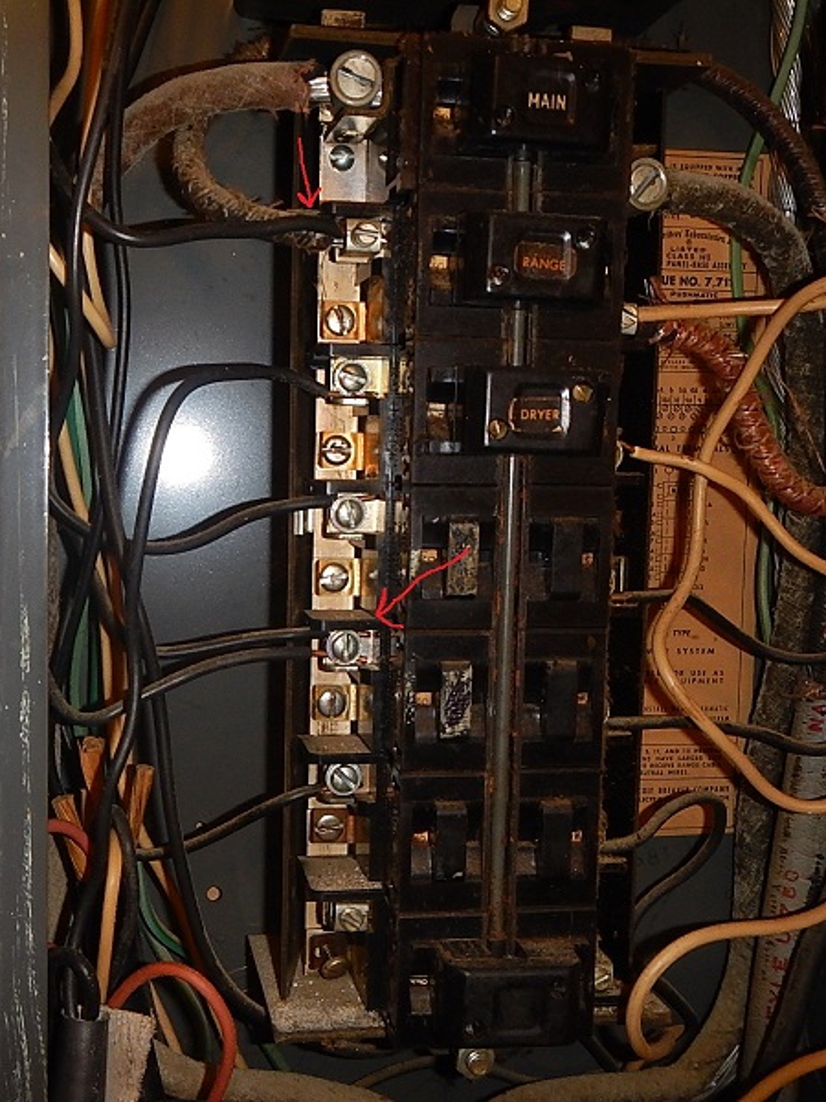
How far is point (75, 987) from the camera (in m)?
0.36
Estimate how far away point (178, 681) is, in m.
0.36
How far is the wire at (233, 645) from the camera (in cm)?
37.8
